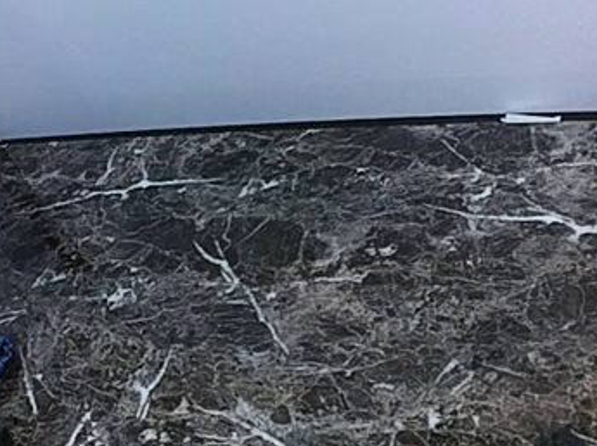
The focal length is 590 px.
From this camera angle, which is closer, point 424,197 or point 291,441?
point 291,441

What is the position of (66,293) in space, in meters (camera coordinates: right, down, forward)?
(-0.242, 0.077, 0.588)

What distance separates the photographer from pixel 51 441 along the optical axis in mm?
467

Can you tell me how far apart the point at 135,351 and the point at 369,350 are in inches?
8.27

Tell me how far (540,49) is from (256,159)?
326mm

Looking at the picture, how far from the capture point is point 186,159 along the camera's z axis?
26.92 inches

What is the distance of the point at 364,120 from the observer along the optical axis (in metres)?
0.647

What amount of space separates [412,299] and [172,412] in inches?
8.54

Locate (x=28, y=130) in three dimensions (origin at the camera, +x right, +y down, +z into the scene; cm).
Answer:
(-42.3, -14.0, 85.4)

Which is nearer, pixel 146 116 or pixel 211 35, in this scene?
pixel 211 35

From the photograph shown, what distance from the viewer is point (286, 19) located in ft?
1.966

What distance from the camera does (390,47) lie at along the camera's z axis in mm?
595

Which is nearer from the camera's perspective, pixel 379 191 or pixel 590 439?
pixel 590 439

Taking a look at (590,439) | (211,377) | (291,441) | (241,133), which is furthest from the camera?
(241,133)

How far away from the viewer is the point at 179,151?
2.296 ft

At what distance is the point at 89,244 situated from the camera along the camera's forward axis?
63.0 cm

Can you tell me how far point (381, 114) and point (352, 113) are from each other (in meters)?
0.035

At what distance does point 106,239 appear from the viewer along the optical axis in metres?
0.627

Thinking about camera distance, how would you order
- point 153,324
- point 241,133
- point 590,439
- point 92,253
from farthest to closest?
point 241,133 → point 92,253 → point 153,324 → point 590,439

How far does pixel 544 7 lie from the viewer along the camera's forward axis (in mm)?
513

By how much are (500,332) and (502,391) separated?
0.050 meters

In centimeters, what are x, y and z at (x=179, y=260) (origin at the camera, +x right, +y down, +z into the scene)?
(-11.8, 3.7, 57.8)

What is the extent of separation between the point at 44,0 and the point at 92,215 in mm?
275
